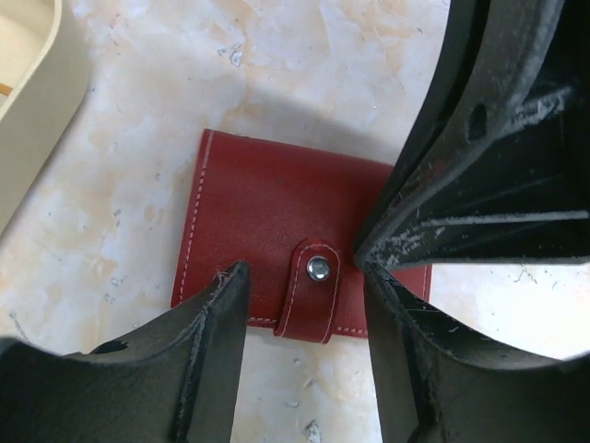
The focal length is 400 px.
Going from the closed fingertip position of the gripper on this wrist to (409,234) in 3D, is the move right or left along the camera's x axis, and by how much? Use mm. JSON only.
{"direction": "right", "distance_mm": 36}

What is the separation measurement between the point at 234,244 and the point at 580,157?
0.114 metres

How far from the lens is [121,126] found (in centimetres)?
17.3

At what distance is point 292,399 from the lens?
166 mm

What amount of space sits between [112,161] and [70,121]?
0.024 metres

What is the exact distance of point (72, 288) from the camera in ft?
0.518

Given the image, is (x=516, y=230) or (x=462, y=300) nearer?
(x=516, y=230)

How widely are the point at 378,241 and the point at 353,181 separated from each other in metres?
0.036

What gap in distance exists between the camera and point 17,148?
0.136 meters

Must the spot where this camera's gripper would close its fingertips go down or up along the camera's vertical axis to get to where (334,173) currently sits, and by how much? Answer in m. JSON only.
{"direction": "up", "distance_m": 0.039}

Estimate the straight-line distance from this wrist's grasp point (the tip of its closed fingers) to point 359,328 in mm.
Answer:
35

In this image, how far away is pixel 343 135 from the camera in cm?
19.2

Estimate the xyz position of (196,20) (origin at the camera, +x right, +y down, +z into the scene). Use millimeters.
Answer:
(-46, -95, 188)

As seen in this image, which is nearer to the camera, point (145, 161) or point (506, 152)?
point (506, 152)

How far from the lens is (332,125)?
0.192 metres

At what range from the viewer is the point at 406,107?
20.1cm

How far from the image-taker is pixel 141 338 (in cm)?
8.1

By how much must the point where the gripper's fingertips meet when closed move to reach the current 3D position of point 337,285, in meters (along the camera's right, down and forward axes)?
(0.013, 0.006, 0.007)

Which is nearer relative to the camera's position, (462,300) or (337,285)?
(337,285)

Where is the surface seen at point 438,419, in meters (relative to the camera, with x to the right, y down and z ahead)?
(0.023, 0.032, 0.064)

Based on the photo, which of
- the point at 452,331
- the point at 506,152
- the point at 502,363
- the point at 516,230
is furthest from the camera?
the point at 516,230

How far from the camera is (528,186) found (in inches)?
4.59

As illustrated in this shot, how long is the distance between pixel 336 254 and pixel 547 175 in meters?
0.077

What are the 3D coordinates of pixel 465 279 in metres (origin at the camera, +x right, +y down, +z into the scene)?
(0.083, 0.028, 0.190)

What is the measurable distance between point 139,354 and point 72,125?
0.137m

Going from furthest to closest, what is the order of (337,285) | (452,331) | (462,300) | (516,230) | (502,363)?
(462,300)
(337,285)
(516,230)
(452,331)
(502,363)
